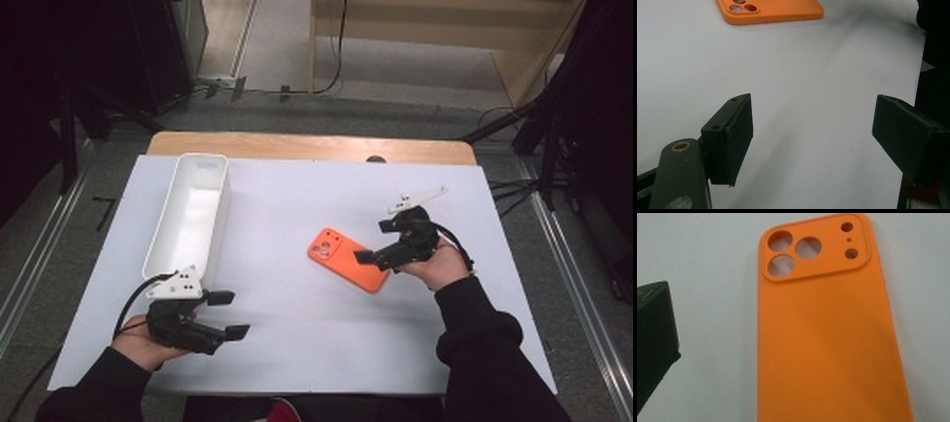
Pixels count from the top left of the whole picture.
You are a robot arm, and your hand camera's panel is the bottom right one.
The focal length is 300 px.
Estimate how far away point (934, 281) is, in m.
0.17
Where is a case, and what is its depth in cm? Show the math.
Pixel: (829, 352)
Edge pixels: (758, 336), (895, 336)
Span in the image = 895 − 758 = 137 px
Real span ≈ 7.4 cm
Depth = focal length × real span / span in the image = 300 × 7.4 / 137 = 16.2 cm
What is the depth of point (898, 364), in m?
0.14
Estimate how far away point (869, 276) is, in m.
0.17
